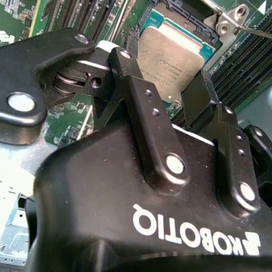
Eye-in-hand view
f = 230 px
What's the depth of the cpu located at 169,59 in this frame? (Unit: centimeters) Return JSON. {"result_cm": 13.9}
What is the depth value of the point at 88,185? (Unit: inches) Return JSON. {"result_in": 2.1}
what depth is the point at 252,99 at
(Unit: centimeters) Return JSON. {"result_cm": 18.9}
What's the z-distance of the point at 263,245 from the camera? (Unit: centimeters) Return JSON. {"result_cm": 6.5}
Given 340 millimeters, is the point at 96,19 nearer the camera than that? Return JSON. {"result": true}
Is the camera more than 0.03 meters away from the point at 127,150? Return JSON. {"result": true}
